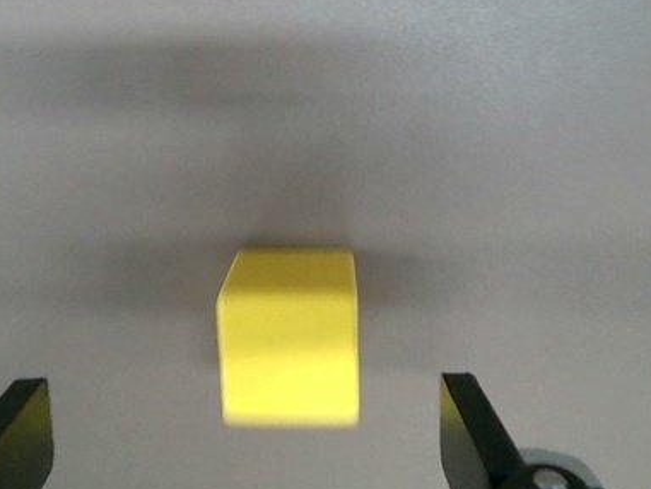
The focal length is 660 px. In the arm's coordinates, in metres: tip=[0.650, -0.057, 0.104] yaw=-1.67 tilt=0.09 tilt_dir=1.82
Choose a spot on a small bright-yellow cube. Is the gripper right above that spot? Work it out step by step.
Small bright-yellow cube: pixel (289, 335)
Going straight down, the gripper lands at: (275, 280)
Offset right in the picture ≈ 0.005 m
Offset up in the picture ≈ -0.018 m
Picture right, in the arm's axes = (cos(yaw), sin(yaw)) = (cos(-1.67), sin(-1.67)) = (-0.099, -0.995)
Picture up, in the arm's axes = (-sin(yaw), cos(yaw)) = (0.995, -0.099)
Move = offset right · picture right + offset up · picture up = 0.005 · (-0.099, -0.995) + (-0.018) · (0.995, -0.099) = (-0.018, -0.003) m
Target = tip + move = (0.650, -0.057) + (-0.018, -0.003) = (0.632, -0.060) m
Length of the move = √((-0.018)² + (-0.003)²) = 0.018 m
Lined up (within 0.02 m)? 0.018 < 0.02, so yes
